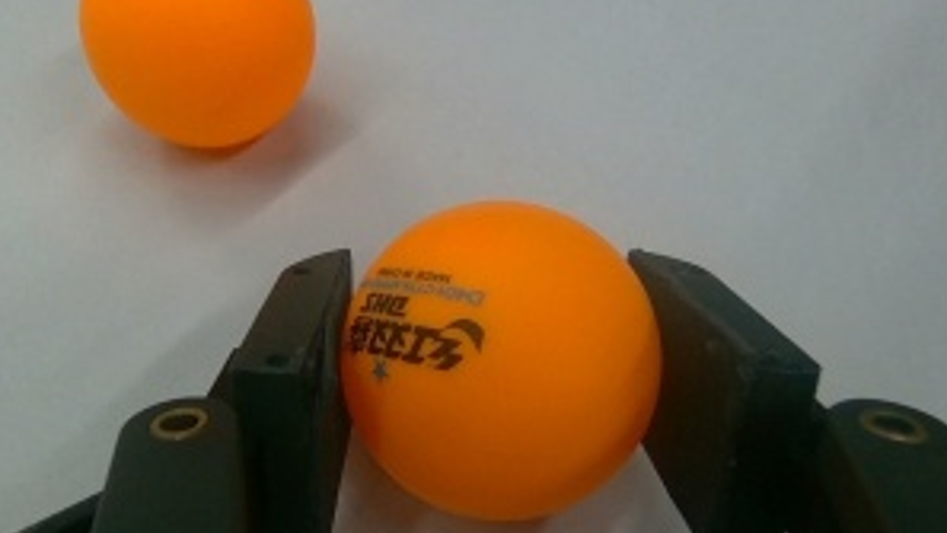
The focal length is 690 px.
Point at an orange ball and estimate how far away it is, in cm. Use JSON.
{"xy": [196, 1], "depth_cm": 10.9}
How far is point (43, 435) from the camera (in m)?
0.11
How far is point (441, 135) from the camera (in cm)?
14.2
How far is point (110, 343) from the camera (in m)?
0.11
